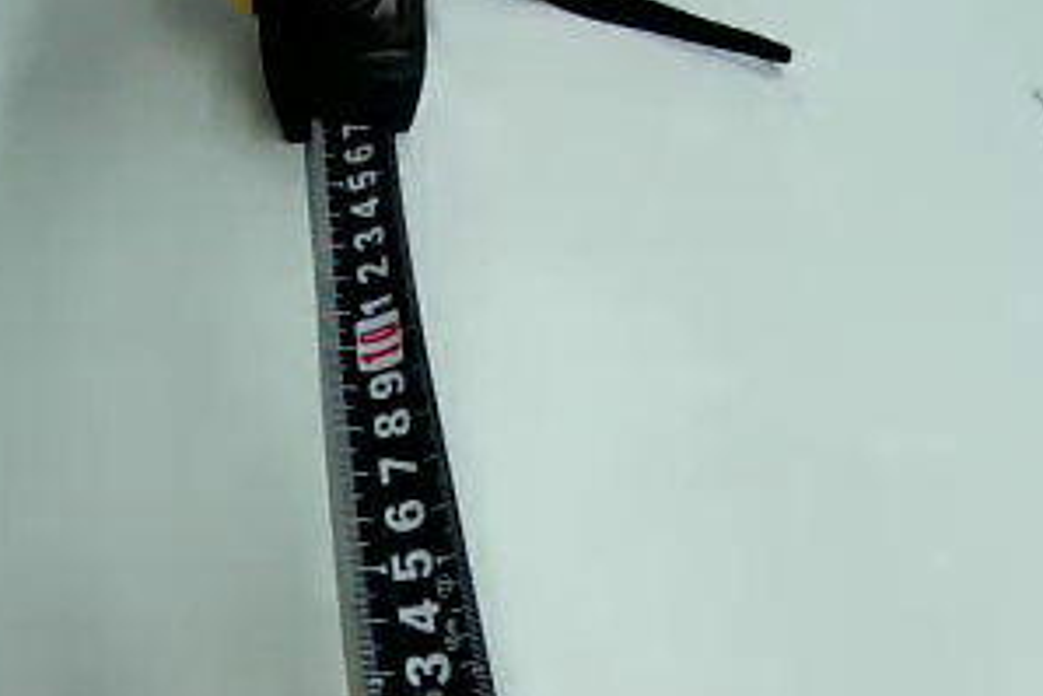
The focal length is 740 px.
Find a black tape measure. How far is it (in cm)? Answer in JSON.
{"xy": [407, 589], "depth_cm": 13.7}
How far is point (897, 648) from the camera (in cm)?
14.3
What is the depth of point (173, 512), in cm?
14.8
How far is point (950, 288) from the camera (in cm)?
18.6
